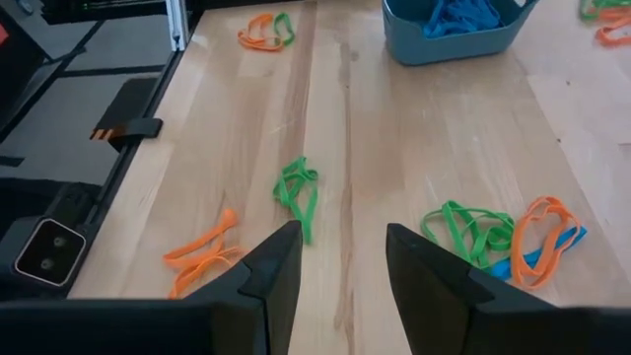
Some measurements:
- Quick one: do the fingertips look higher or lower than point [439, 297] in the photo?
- Higher
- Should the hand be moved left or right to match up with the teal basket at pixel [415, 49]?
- Right
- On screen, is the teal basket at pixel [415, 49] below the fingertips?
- No
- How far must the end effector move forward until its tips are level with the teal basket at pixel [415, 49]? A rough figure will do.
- Around 28 centimetres
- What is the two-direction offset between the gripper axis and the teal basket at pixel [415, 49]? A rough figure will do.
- Right 10 centimetres; up 7 centimetres
